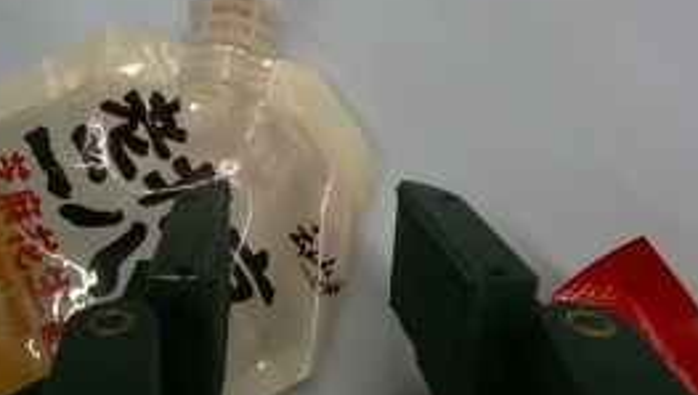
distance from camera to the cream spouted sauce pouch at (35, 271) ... 4 inches
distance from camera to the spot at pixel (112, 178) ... 5 inches
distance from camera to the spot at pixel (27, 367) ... 4 inches
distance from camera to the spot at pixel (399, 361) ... 5 inches
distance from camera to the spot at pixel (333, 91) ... 6 inches
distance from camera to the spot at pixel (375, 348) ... 5 inches
